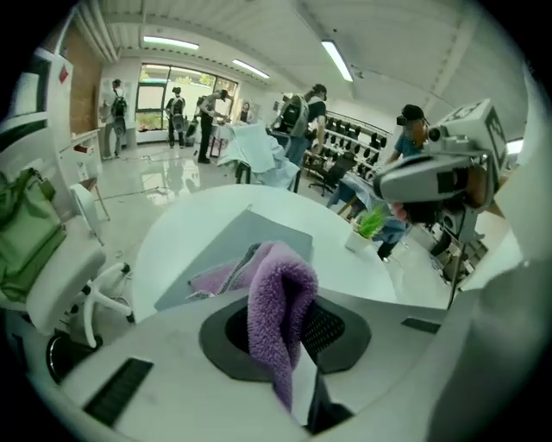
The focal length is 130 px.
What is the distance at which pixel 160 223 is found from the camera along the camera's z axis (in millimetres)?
183

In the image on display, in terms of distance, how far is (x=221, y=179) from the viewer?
1.92 m

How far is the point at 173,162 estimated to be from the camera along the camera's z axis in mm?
1962

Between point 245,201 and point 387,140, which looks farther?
point 387,140

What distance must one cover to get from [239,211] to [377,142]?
3784mm

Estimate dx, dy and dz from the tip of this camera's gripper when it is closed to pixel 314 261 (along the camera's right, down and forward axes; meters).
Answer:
(0.055, 0.019, 0.110)

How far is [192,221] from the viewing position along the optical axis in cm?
21.2

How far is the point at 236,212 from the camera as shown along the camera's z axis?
10.56 inches

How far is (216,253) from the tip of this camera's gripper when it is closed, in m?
0.11

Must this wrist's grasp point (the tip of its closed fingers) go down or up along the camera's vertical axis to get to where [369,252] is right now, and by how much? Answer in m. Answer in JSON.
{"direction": "down", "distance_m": 0.029}

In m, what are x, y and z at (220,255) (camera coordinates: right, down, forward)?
(-0.081, 0.050, 0.167)

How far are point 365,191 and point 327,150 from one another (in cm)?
311.7

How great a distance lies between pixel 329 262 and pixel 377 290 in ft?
0.37

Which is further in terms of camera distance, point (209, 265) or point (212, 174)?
point (212, 174)

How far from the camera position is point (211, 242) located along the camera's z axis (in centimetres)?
18.0

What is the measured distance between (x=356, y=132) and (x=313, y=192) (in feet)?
6.66

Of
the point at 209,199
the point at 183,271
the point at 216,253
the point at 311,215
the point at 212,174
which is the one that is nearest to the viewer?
the point at 183,271

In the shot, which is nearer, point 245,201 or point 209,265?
point 209,265

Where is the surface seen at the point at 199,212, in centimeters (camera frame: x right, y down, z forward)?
(-15.7, -1.5, 23.4)

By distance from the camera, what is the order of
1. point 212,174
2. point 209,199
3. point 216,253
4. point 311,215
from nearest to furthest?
point 216,253 → point 209,199 → point 311,215 → point 212,174

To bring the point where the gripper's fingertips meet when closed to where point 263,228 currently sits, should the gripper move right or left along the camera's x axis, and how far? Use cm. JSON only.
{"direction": "left", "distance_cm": 3.6}

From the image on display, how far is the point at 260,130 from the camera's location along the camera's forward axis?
945 millimetres

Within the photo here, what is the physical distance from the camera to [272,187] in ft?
1.40

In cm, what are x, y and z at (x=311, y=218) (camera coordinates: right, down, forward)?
(8.6, -0.4, 33.7)

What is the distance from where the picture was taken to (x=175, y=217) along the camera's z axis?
0.20 meters

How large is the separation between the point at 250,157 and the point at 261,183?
21.4 cm

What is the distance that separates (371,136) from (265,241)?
3.85 metres
